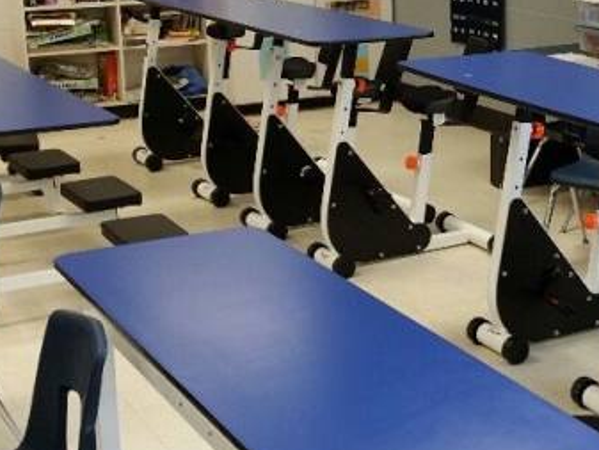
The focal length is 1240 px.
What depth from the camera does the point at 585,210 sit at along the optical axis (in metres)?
6.31

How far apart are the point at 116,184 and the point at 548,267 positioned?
2.25 metres

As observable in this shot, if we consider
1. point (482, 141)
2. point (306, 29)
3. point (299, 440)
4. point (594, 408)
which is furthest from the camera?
point (482, 141)

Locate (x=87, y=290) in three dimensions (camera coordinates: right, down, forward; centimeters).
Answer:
(-50, 15, 302)

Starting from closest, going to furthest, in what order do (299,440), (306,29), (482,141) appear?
1. (299,440)
2. (306,29)
3. (482,141)

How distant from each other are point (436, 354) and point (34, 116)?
2676mm

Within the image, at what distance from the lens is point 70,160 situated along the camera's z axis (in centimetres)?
615

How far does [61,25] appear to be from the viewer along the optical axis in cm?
851

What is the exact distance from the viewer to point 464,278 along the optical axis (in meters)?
5.52

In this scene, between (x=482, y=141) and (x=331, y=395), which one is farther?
(x=482, y=141)

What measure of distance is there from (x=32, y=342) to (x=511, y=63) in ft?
7.24

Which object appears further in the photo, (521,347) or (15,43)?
(15,43)

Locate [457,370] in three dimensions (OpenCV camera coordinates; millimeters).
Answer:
(311, 286, 2433)

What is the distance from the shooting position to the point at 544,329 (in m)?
4.72

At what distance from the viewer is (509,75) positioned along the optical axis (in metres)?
4.72

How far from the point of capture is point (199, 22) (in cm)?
887

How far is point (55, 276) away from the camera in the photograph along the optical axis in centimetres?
546

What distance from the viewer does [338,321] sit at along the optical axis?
8.97ft

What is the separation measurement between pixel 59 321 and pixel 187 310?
0.28 meters

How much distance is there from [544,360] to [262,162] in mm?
1960

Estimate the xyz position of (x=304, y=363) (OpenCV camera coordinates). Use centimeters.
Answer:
(1, 28, 251)

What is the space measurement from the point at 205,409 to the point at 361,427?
31cm

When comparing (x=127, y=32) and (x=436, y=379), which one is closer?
(x=436, y=379)
